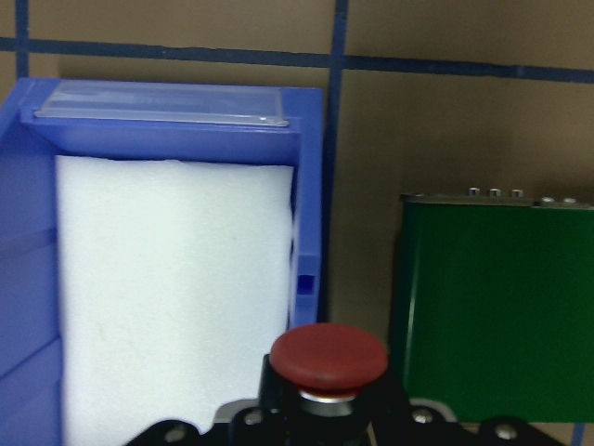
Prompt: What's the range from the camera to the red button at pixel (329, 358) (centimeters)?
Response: 13.3 centimeters.

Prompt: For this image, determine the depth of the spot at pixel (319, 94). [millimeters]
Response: 286 millimeters.

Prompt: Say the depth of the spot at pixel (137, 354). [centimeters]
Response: 32.4 centimeters.

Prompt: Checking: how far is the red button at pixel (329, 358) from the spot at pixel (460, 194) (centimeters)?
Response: 25.2 centimeters.

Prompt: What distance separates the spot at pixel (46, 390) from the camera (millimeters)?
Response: 292 millimeters.

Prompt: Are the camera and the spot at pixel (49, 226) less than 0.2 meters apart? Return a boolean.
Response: False

